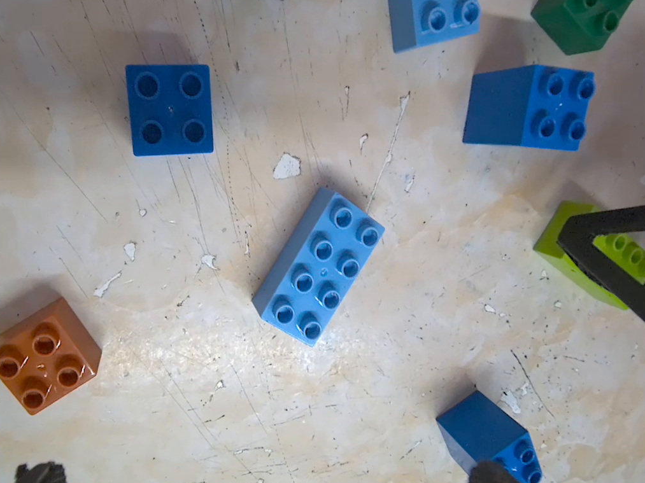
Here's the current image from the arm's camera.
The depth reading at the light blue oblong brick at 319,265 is 19.4 centimeters.
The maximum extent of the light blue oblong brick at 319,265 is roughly 6.2 centimeters.
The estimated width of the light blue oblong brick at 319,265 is 3.5 centimeters.
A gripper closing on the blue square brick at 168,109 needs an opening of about 3.1 centimeters.
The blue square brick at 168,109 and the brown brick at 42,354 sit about 10.3 centimeters from each other.
